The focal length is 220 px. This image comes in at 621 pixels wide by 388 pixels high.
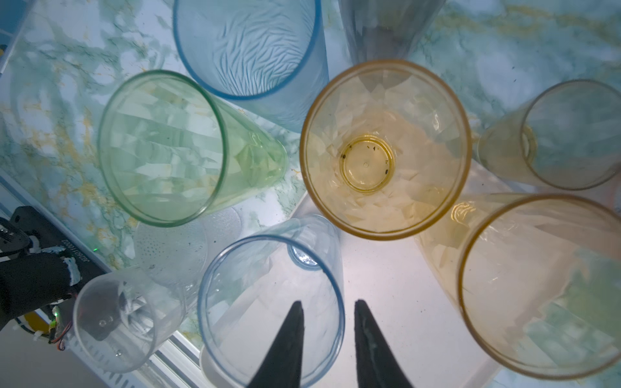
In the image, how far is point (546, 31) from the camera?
0.22 metres

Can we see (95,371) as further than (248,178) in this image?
Yes

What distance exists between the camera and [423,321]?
0.24m

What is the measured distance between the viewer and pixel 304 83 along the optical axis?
0.13m

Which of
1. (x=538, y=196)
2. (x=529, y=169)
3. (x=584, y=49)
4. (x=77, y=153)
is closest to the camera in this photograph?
(x=538, y=196)

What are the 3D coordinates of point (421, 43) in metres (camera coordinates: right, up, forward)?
(0.101, 0.147, 0.236)

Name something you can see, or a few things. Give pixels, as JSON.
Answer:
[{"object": "amber glasses", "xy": [383, 148]}]

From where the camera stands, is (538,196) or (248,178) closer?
(538,196)

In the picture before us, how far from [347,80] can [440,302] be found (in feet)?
0.80

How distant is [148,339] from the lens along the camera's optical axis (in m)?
0.19

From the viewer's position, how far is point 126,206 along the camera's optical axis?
0.13 m

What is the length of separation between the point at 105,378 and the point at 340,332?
0.40 metres

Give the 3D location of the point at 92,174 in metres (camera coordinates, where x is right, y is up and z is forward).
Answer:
(-0.317, 0.016, 0.292)

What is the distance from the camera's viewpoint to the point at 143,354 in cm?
19.3

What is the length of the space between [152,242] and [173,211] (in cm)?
9.9

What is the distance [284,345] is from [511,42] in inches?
12.59

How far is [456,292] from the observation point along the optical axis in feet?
0.35

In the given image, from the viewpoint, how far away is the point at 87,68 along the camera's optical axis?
286 mm
